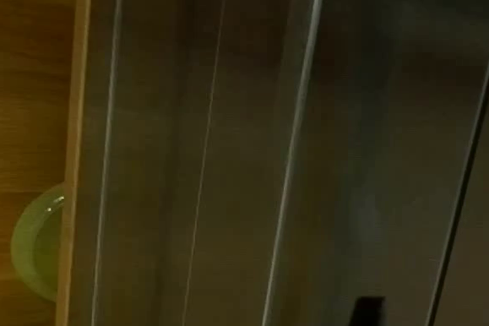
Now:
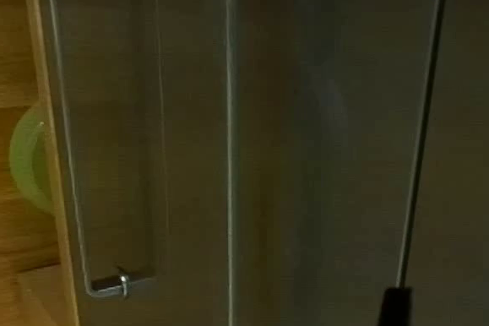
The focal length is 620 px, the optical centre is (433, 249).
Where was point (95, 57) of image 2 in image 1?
[135, 157]
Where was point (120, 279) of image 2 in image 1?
out of view
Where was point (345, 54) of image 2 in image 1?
[382, 177]
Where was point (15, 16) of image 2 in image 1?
[42, 111]
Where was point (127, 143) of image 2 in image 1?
[150, 234]
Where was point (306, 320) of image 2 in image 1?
out of view
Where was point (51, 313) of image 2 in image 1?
out of view
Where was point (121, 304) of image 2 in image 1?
out of view
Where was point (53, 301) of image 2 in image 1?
out of view
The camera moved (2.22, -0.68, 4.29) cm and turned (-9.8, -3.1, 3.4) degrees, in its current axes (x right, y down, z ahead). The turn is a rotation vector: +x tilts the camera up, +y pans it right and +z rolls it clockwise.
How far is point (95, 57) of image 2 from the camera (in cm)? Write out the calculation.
Same point in image 1: (135, 157)
Lens distortion: small
With the camera's turn undone = (135, 157) rotated by (9.8, 3.1, -3.4) degrees = (157, 66)
Parallax in x = 157 - 95 = 62 px
Pixels from centre = 157 - 433 = -276 px
Depth = (focal length * move right - pixels from centre * move ahead) / parallax = (620 * 2.22 - (-276) * 4.29) / 62 = (1376.4 - (-1184.04)) / 62 = 2560.44 / 62 = 41.3 cm
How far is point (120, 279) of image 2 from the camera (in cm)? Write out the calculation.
Same point in image 1: out of view, so can't triangulate
Estimated depth ~ 50.1 cm
